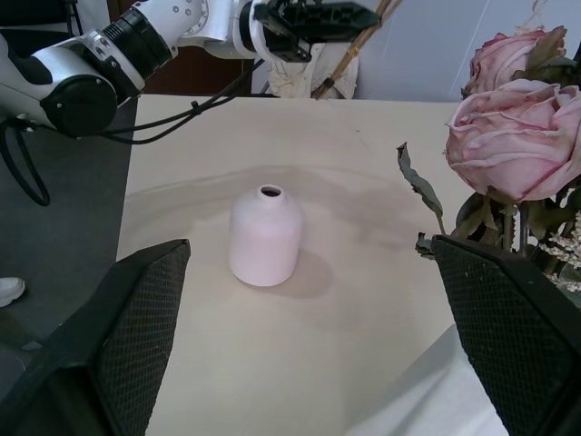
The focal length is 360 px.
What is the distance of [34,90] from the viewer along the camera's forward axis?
28.8 cm

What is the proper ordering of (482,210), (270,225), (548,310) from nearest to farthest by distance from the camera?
1. (548,310)
2. (482,210)
3. (270,225)

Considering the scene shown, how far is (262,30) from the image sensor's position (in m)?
0.33

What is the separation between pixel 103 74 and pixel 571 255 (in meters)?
0.36

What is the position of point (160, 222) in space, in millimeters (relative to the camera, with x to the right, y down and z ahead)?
(-154, 4, 439)

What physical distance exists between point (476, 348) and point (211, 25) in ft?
1.19

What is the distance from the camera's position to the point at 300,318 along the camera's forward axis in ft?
1.21

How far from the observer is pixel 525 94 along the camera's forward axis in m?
0.13

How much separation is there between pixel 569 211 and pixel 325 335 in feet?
0.85

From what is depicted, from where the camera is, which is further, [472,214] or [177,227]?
[177,227]

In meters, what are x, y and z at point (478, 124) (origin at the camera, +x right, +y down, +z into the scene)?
(0.071, -0.034, 0.130)

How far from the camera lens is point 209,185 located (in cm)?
50.3

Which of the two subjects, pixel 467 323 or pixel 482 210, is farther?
pixel 482 210

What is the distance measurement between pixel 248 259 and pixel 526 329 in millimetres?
302

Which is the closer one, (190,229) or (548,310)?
(548,310)

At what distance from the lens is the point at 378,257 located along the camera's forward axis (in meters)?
0.44

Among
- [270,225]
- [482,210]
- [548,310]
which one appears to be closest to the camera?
[548,310]

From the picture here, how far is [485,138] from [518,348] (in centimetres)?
8.3

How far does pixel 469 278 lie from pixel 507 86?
97mm

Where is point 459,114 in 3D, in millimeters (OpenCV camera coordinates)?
(69, -41, 142)

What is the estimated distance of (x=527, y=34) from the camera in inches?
5.57

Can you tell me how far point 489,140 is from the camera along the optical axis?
0.409 feet

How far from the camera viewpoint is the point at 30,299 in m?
1.02
